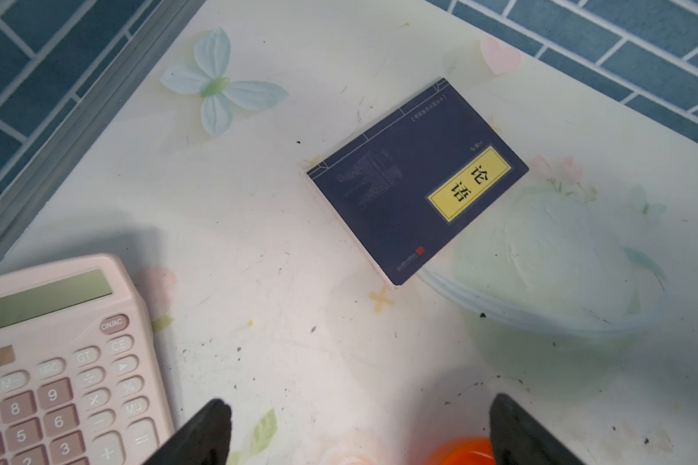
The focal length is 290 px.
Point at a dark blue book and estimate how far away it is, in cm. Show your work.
Pixel: (417, 181)
Endpoints: (370, 127), (462, 229)
Span in the image = √((462 − 370)² + (229 − 127)²) = 137 px
True span ≈ 12.9 cm
Depth = focal length × true span ÷ span in the image = 290 × 12.9 ÷ 137 = 27.3 cm
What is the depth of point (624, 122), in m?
0.350
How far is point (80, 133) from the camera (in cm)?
28.0
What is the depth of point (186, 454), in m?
0.071
